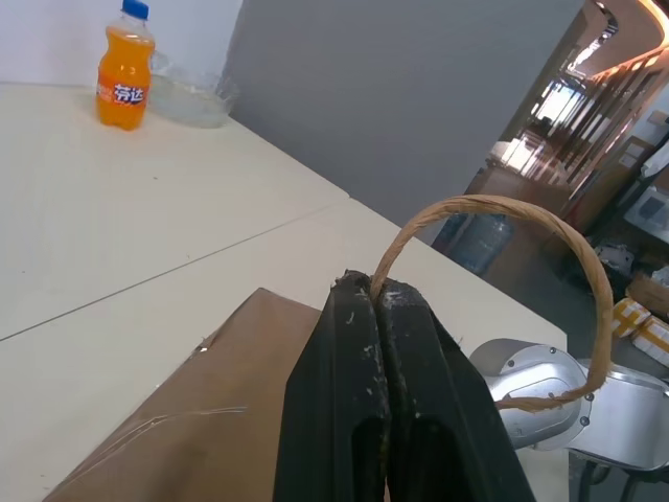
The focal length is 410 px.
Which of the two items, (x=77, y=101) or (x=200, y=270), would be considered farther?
(x=77, y=101)

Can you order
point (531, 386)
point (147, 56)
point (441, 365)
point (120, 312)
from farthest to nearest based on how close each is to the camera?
point (147, 56)
point (120, 312)
point (531, 386)
point (441, 365)

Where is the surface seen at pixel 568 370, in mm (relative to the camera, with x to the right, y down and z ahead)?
(133, 67, 234)

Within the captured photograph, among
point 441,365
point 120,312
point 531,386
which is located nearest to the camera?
point 441,365

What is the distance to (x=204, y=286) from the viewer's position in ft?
1.202

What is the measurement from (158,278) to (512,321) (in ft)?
1.471

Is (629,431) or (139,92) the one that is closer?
(629,431)

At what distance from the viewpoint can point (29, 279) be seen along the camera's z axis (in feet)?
0.977

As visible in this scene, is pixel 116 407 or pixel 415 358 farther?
pixel 116 407

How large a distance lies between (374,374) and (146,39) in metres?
0.586

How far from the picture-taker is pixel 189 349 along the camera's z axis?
30.4 cm

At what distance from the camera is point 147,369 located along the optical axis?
0.277 meters

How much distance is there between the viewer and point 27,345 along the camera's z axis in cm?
25.7

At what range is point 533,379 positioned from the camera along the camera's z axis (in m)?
0.230

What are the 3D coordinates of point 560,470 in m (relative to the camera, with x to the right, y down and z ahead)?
(0.194, 0.186, 0.351)

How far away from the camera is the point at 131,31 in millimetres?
495

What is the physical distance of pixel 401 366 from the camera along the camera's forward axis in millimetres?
63

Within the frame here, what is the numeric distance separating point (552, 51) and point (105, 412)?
824 mm

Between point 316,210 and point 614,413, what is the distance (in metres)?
0.427

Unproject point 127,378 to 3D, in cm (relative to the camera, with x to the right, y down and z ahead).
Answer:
(-13.5, 8.1, 26.6)

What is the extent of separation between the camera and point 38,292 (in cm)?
29.1

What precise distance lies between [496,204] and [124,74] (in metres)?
0.567

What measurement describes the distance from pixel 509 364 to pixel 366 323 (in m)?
0.198
